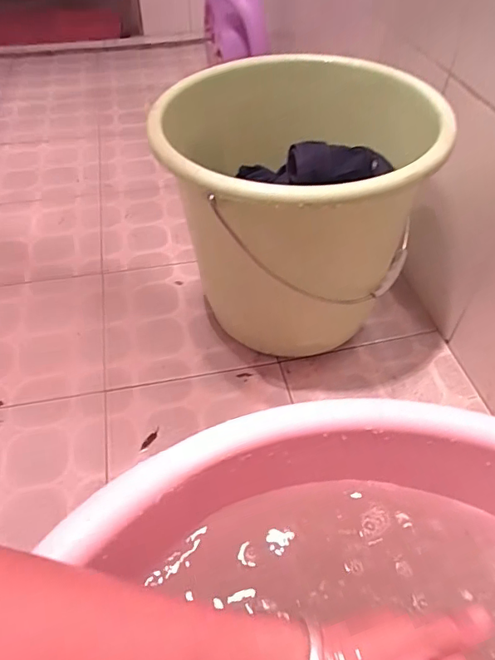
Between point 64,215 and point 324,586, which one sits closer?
point 324,586

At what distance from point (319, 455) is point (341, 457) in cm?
2.1

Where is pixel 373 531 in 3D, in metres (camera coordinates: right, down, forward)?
(0.103, 0.165, 0.393)

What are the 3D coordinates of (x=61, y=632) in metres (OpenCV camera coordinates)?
(-0.089, 0.145, 0.230)

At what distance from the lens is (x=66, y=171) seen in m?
1.014

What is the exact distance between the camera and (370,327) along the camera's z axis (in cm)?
71.7

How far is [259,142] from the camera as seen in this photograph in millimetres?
667

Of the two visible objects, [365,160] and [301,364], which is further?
[301,364]

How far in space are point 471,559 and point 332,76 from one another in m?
0.555

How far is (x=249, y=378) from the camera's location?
0.668 meters

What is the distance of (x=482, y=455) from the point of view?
0.371 metres

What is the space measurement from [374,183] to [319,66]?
259 millimetres

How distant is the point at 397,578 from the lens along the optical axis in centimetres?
37.8

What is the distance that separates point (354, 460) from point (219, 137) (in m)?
0.462

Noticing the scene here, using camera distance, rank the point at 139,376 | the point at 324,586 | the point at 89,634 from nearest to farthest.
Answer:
the point at 89,634 < the point at 324,586 < the point at 139,376

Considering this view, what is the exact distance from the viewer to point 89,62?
1378 mm

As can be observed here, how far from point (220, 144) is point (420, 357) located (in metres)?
0.406

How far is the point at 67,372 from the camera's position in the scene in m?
0.666

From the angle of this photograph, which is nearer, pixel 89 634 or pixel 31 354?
pixel 89 634

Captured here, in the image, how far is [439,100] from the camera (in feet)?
1.704

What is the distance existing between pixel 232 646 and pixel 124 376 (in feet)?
1.473

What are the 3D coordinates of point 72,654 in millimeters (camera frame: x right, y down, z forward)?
(-83, 154, 228)

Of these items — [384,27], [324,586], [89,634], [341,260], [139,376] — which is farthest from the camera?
[384,27]
